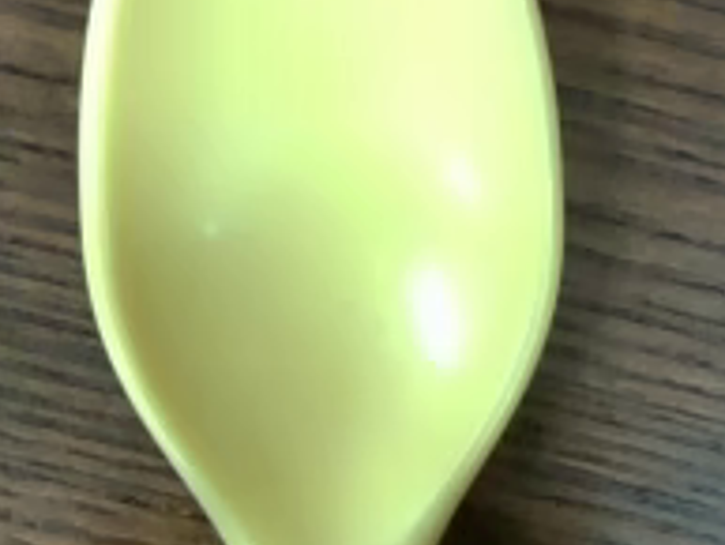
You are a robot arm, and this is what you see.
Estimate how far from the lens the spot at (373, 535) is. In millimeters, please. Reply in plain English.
It's 90mm away.

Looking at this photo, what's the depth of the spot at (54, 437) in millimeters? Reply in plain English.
Maybe 97mm.

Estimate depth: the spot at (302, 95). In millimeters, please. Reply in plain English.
Maybe 83mm.

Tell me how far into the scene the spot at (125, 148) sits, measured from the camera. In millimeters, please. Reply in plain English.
About 84mm from the camera.

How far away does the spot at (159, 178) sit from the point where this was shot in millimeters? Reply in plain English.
Looks like 85mm.

